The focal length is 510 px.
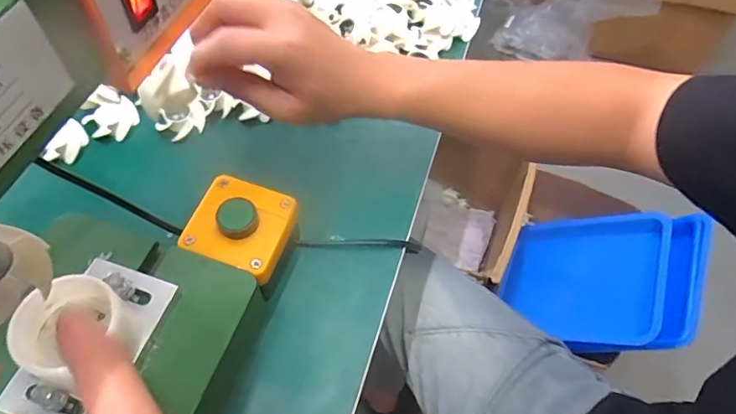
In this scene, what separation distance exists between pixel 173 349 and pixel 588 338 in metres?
0.72

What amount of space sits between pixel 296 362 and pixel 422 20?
378mm

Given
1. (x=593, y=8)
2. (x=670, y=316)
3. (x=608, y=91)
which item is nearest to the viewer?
(x=608, y=91)

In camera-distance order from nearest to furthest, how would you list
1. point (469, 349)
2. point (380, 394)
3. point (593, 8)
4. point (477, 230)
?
1. point (469, 349)
2. point (380, 394)
3. point (477, 230)
4. point (593, 8)

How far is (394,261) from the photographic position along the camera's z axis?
417 millimetres

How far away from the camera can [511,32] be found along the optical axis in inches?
61.57

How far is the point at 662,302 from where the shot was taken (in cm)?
79.9

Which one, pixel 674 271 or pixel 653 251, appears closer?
pixel 674 271

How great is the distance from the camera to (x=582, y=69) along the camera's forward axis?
37.9 cm

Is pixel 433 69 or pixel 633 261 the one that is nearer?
pixel 433 69

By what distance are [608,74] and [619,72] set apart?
0.01 m

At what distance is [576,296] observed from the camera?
0.90m

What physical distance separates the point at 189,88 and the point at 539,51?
4.726 feet

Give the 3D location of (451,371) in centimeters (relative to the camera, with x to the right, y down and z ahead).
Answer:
(9.2, 18.2, 56.6)

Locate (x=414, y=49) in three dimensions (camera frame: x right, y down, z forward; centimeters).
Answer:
(4.8, -16.4, 53.4)

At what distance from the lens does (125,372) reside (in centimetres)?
20.2

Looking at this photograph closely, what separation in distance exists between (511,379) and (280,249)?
300 mm

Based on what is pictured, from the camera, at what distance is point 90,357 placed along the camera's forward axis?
0.20 metres

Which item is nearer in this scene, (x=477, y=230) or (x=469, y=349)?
(x=469, y=349)

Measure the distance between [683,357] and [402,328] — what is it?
17.76 inches

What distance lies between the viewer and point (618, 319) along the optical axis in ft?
2.75

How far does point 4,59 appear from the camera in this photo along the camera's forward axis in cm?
12.7

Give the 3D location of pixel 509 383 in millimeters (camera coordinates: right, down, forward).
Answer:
(145, 181, 525)
